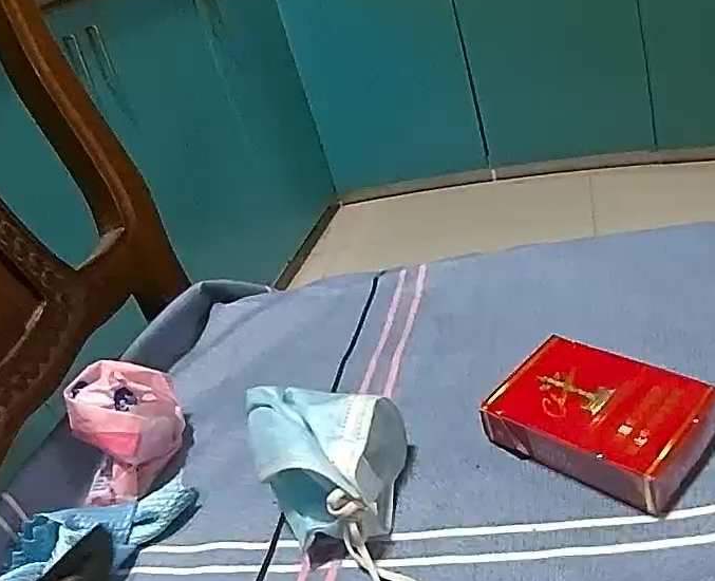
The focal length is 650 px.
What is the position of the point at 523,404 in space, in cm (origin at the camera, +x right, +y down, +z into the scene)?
(6.8, 4.6, 25.9)

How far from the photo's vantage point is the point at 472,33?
57.76 inches

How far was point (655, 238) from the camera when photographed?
376 millimetres

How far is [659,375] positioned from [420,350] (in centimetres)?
14.4

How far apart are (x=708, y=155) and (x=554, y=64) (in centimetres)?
45.1

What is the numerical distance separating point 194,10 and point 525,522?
1.243 metres

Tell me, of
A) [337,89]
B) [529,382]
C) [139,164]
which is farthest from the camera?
[337,89]

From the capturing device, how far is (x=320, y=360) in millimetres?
387

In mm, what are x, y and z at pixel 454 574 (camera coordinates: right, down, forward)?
(34, 105, 225)

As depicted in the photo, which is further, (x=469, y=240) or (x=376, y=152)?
(x=376, y=152)

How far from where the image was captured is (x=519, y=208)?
4.892ft

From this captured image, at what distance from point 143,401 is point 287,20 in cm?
144.2

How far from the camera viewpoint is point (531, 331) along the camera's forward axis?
33.5 cm

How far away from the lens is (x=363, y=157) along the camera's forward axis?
172.9 centimetres

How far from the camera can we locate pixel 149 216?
1.519 feet

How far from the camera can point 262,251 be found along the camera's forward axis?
54.97 inches

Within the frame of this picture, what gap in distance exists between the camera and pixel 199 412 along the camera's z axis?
386 mm

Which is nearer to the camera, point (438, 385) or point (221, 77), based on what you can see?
point (438, 385)

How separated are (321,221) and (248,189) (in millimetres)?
362

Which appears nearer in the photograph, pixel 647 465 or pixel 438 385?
pixel 647 465

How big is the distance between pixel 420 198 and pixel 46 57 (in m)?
1.371

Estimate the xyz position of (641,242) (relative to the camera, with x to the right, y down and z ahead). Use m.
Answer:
(0.173, -0.034, 0.376)

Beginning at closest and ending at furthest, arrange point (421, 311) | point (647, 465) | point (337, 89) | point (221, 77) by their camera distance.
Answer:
point (647, 465), point (421, 311), point (221, 77), point (337, 89)
